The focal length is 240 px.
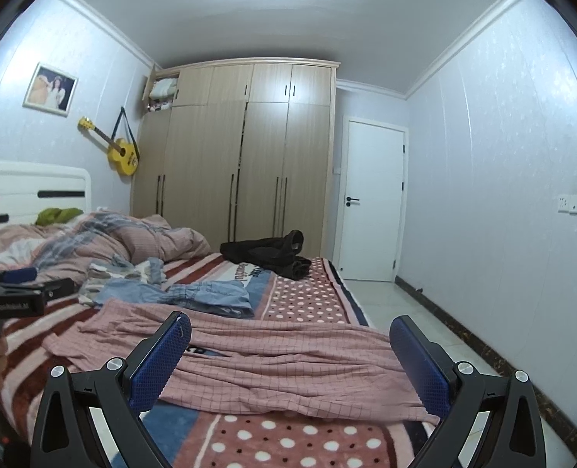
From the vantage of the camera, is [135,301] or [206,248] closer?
[135,301]

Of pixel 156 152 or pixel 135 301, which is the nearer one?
pixel 135 301

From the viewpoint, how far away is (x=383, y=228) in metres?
2.790

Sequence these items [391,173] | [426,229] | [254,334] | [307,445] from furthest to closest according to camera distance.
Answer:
[391,173]
[426,229]
[254,334]
[307,445]

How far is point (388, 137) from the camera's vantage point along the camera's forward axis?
2.650 metres

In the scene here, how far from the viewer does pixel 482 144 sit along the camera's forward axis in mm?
1269

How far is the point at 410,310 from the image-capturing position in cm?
196.5

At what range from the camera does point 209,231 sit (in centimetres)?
227.2

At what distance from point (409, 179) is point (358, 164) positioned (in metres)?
0.671

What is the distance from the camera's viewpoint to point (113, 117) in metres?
1.728

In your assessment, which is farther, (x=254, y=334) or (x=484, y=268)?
(x=484, y=268)

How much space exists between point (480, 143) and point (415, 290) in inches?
64.80

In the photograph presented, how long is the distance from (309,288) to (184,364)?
2.062 ft

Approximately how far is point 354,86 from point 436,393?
3287mm

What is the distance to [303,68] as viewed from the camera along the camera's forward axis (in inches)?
81.51

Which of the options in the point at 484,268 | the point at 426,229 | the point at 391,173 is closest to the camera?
the point at 484,268

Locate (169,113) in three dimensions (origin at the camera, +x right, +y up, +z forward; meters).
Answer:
(-1.305, 1.344, 2.160)

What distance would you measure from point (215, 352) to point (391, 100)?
330.3cm

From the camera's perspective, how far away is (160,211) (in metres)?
2.275

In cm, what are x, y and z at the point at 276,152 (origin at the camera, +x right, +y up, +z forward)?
(-11.7, 77.7, 218.2)

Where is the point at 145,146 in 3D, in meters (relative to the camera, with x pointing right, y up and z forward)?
(-1.588, 1.004, 2.212)

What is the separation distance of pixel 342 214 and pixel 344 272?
2.339 feet

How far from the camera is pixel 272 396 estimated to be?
1.069ft
